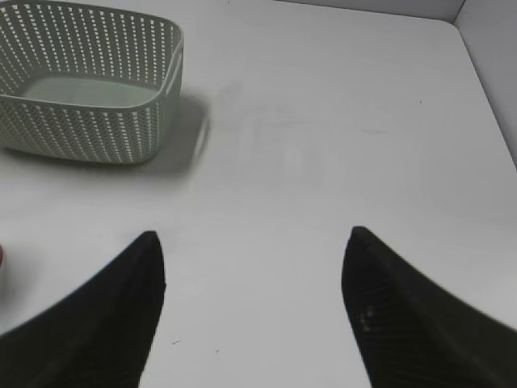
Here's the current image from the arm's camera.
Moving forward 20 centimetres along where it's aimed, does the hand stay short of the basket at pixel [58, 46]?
yes
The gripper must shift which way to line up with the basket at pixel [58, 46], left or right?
It's left for the basket at pixel [58, 46].
